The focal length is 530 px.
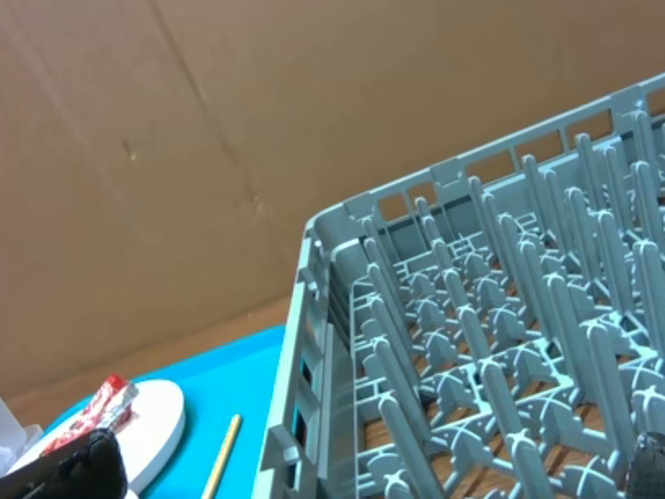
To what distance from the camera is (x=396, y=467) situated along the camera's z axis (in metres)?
0.316

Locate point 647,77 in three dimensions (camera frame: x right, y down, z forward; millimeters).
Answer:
(330, -180, 530)

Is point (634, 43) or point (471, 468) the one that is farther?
point (634, 43)

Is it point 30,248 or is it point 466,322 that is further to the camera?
point 30,248

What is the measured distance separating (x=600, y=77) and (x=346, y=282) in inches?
13.43

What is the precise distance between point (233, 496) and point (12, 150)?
465 mm

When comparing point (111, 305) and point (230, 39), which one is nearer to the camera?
point (230, 39)

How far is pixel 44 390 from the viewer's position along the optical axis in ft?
2.385

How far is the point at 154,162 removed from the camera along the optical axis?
60.7 centimetres

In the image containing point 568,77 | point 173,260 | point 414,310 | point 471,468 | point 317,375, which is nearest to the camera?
point 471,468

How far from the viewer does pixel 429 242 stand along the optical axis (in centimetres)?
49.6

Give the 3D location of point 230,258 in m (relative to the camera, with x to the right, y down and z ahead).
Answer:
(-0.121, 0.011, 0.650)

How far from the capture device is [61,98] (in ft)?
1.918

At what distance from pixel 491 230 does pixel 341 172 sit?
19.0cm

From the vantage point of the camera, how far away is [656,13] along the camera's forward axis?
0.506 m

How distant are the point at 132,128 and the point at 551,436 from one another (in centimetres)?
51.4

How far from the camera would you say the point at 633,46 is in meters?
0.520

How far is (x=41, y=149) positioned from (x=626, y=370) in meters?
0.612

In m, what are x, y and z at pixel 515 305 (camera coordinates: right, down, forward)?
(0.148, 0.045, 0.415)

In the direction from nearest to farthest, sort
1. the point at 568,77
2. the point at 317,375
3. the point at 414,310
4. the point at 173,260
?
1. the point at 317,375
2. the point at 414,310
3. the point at 568,77
4. the point at 173,260

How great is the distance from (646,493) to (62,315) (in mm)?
732

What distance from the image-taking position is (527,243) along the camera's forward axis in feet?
1.315

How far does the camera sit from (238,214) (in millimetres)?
626
